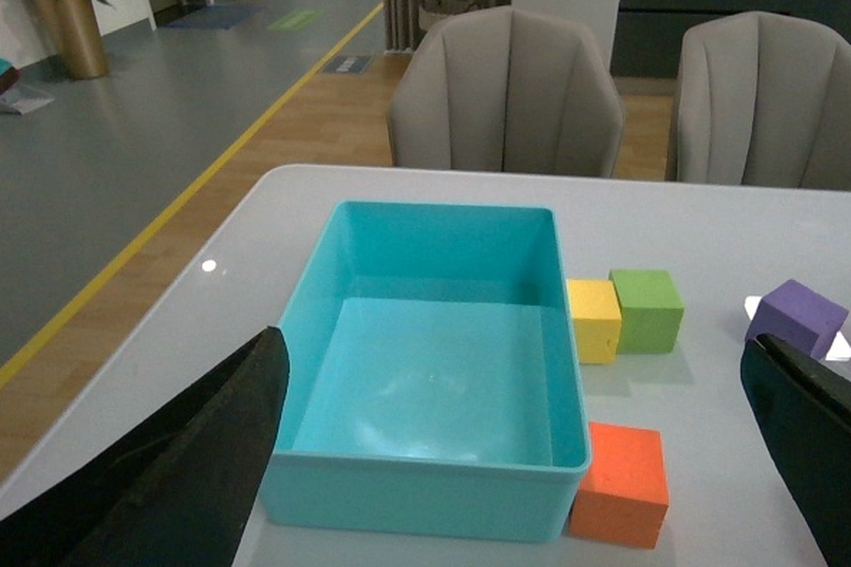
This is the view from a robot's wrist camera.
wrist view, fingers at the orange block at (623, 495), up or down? Down
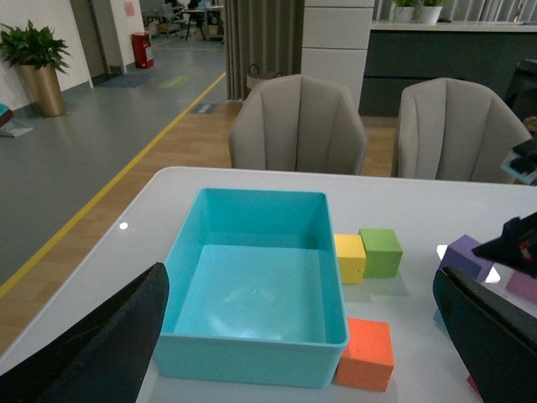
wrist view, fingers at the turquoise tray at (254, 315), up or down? Down
